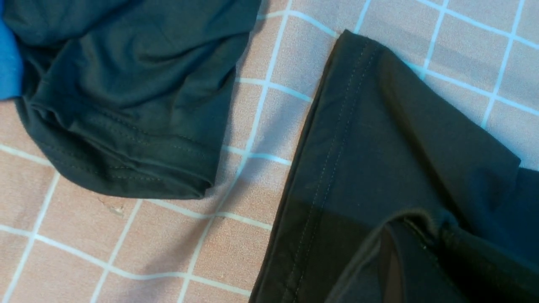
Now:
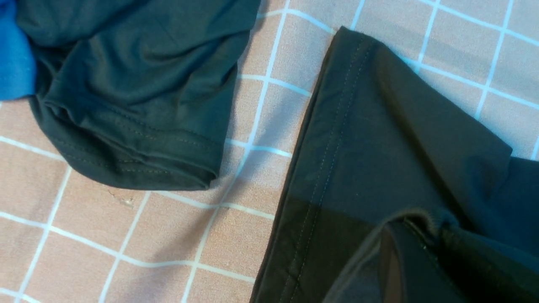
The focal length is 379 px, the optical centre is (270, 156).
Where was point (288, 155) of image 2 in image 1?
[287, 162]
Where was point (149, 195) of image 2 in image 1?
[140, 203]
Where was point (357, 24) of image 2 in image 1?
[361, 27]
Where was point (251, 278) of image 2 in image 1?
[246, 291]
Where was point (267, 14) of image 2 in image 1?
[267, 15]
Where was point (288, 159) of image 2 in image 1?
[287, 167]
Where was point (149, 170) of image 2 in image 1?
[141, 177]
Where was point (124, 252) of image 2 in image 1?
[113, 263]
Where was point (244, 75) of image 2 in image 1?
[242, 79]
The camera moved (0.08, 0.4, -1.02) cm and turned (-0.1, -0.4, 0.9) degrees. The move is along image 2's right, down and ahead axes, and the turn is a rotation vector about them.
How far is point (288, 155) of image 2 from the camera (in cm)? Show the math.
In image 1: (287, 162)
Lens distortion: small
With the camera's turn undone = (287, 162) rotated by (0.1, 0.4, -0.9) degrees = (290, 161)
Shift in y = 161 - 155 = 6 px, too small to triangulate
Estimated depth ≈ 23.5 cm
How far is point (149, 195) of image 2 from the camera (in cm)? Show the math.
In image 1: (140, 203)
Lens distortion: small
With the camera's turn undone = (140, 203) rotated by (0.1, 0.4, -0.9) degrees = (144, 204)
Shift in y = 204 - 195 = 9 px, too small to triangulate
Estimated depth ≈ 22.3 cm
